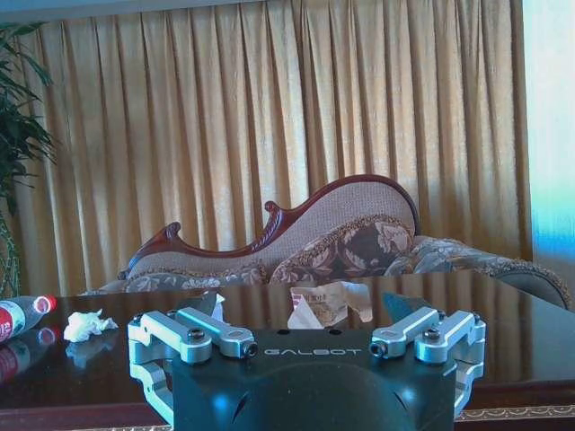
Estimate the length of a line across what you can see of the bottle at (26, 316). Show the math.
Physical size ≈ 5.6 cm
Opposite edges: (22, 296), (29, 328)
Size in the image = √((29 - 22)² + (328 - 296)²) = 33 px
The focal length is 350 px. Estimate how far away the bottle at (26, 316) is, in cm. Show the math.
Depth = focal length × physical size / size in the image = 350 × 5.6 / 33 = 59.4 cm
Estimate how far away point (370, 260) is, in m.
1.66
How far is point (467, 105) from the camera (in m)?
2.46
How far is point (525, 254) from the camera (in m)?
2.43
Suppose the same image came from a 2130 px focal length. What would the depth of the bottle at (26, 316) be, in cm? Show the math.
Depth = focal length × physical size / size in the image = 2130 × 5.6 / 33 = 361.5 cm
